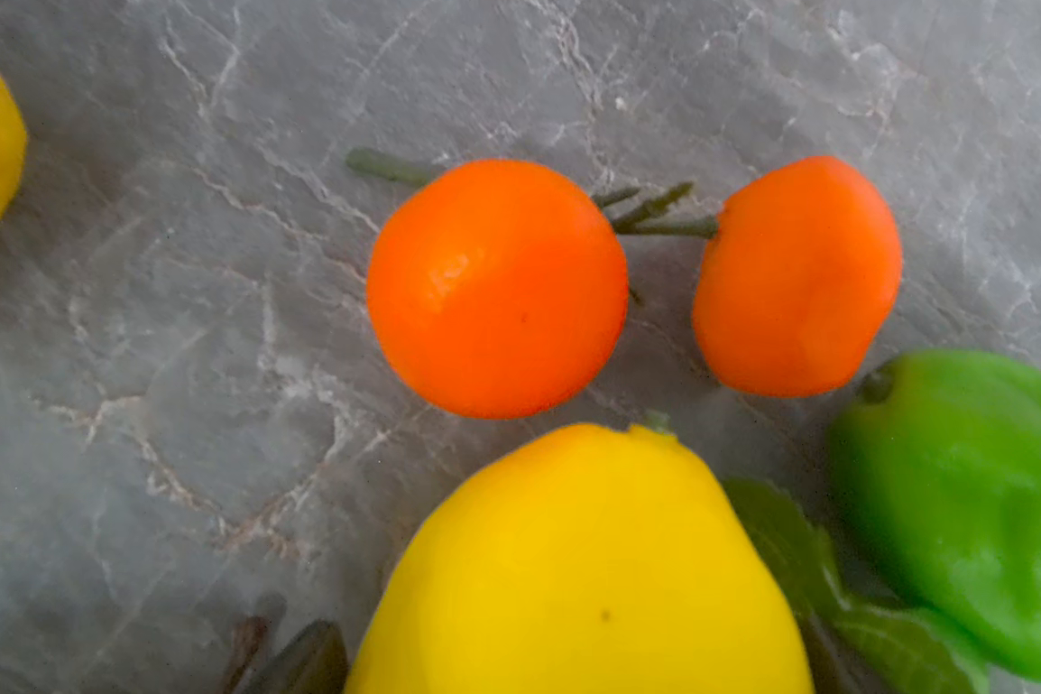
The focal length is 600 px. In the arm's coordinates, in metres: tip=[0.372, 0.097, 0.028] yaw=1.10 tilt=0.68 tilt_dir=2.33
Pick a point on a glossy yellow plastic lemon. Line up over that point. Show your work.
Glossy yellow plastic lemon: pixel (574, 643)
Spot straight below the gripper: (567, 653)
Error right in the picture ≈ -0.008 m
Error up in the picture ≈ 0.011 m
Picture right, in the arm's axes = (cos(yaw), sin(yaw)) = (cos(1.10), sin(1.10)) = (0.454, 0.891)
Picture up, in the arm's axes = (-sin(yaw), cos(yaw)) = (-0.891, 0.454)
Move = error right × picture right + error up × picture up = -0.008 × (0.454, 0.891) + 0.011 × (-0.891, 0.454) = (-0.013, -0.002) m
Target = tip + move = (0.372, 0.097) + (-0.013, -0.002) = (0.359, 0.095) m
Length of the move = √((-0.013)² + (-0.002)²) = 0.013 m
Already lined up (within 0.02 m)? 0.013 < 0.02, so yes
